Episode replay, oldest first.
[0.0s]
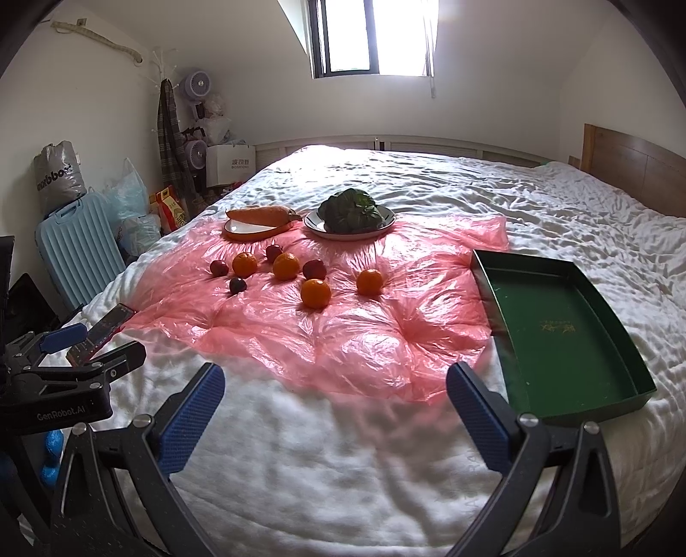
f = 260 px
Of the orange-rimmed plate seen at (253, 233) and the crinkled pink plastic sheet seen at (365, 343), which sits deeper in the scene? orange-rimmed plate
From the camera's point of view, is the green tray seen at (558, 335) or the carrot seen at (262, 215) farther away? carrot
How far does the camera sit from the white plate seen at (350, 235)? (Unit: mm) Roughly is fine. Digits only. 479
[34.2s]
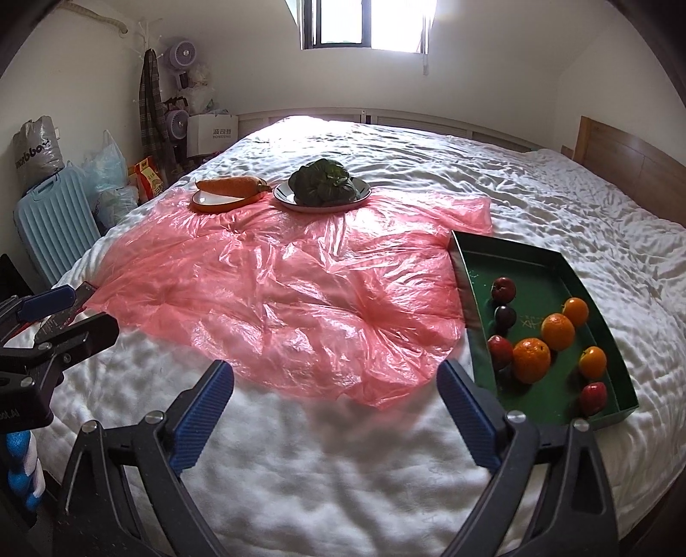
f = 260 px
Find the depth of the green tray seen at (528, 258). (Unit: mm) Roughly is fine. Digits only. 351
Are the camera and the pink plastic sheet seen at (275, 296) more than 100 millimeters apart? Yep.
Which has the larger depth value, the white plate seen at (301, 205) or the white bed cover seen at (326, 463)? white plate
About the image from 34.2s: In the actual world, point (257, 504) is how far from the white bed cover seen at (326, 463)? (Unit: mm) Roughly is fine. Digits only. 59
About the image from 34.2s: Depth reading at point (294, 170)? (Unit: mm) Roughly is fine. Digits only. 628
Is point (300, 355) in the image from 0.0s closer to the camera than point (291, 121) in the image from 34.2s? Yep.
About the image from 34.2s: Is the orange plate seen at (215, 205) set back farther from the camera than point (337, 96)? Nope.
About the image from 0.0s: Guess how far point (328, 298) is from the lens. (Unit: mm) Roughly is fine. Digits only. 340
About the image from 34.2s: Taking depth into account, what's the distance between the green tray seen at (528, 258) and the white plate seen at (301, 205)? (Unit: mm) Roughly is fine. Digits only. 414
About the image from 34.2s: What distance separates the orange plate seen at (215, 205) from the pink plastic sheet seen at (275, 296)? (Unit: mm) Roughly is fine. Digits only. 353
